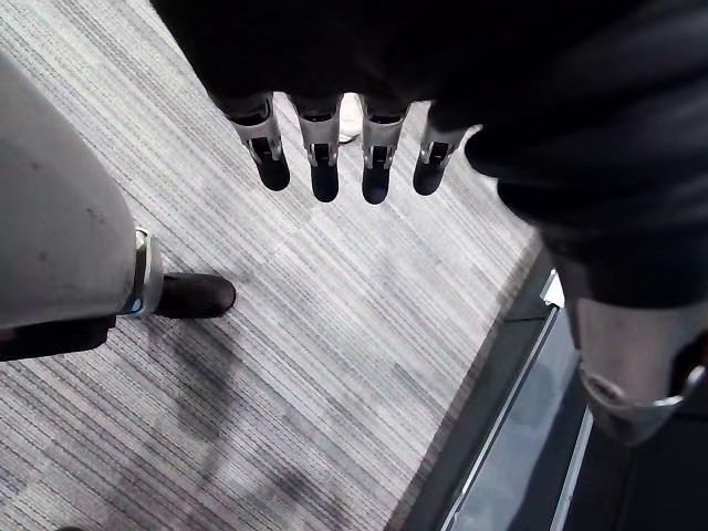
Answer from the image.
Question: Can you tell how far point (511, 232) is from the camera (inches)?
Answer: 33.7in

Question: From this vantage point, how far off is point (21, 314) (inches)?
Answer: 6.3in

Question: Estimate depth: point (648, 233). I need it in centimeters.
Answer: 6.3cm

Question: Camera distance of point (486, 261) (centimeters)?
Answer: 79.5cm

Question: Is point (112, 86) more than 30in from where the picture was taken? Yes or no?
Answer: no

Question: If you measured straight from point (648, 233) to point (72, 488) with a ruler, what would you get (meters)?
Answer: 0.626m

